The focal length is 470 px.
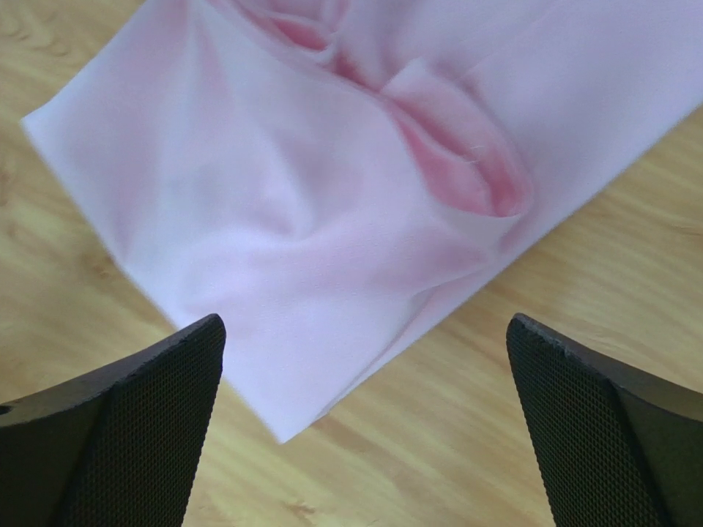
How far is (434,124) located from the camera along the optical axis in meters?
0.21

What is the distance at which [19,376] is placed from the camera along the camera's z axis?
0.34m

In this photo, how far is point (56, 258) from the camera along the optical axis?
31.1 centimetres

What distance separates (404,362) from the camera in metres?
0.25

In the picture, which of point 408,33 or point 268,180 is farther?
point 268,180

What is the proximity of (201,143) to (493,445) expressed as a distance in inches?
8.98

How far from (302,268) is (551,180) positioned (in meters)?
0.13

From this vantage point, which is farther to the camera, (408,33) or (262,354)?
(262,354)

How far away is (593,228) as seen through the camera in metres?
0.21

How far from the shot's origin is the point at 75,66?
278 mm

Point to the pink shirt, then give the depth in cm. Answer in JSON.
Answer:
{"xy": [283, 275], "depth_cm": 24.9}

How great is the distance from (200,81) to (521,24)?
0.17 meters

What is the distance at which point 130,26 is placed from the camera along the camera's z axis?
0.858 feet

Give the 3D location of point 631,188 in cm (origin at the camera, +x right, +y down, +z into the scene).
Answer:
(12.6, -3.4, 20.5)

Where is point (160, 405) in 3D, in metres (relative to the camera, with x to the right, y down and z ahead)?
(-0.041, 0.031, 0.103)

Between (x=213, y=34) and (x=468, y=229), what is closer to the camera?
(x=468, y=229)

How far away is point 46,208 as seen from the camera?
1.003 feet

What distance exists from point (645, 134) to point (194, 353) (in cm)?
19.9
